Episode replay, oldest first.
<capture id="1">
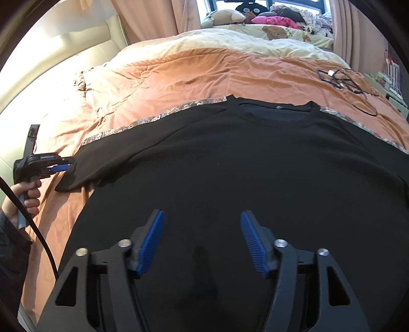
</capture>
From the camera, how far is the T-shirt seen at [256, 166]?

The T-shirt seen at [256, 166] sits about 24.0 cm away.

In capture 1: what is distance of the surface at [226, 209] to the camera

It's about 21.2 cm away.

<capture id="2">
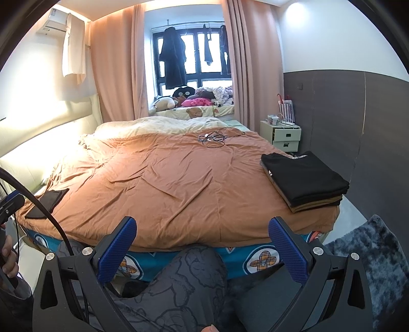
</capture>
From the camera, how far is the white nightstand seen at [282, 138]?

188.1 cm or so.

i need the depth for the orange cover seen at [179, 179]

That's 76.2 cm.

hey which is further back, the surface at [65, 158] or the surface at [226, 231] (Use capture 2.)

The more distant is the surface at [65, 158].

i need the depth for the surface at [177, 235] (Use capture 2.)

Around 49.6 cm.

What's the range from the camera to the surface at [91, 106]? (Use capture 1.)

52.3 cm from the camera.

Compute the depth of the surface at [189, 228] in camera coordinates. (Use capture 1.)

It's roughly 20.5 cm from the lens.

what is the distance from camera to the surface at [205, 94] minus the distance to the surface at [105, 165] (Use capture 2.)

By about 121.5 cm.

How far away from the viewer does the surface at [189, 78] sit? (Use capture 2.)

The surface at [189, 78] sits about 243.9 cm away.

